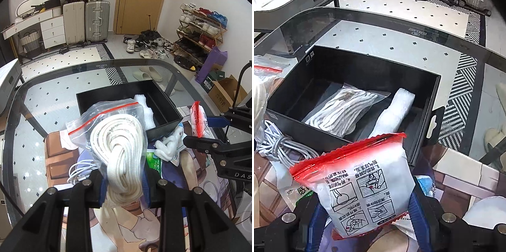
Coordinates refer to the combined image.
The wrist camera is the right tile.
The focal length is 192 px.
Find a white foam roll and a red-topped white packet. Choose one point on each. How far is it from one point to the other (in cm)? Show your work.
White foam roll: at (396, 112), depth ~ 22.7 cm
Red-topped white packet: at (368, 183), depth ~ 9.3 cm
Gap in the image plane ~ 6.1 cm
Depth gap = 22.7 - 9.3 = 13.4 cm
Total distance = sqrt(gap in the image plane**2 + depth gap**2) = sqrt(6.1**2 + 13.4**2) = 14.7 cm
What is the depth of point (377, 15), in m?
0.418
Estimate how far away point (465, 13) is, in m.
1.244
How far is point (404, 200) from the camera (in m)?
0.101
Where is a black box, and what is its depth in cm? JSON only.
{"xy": [428, 113], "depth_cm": 18.0}
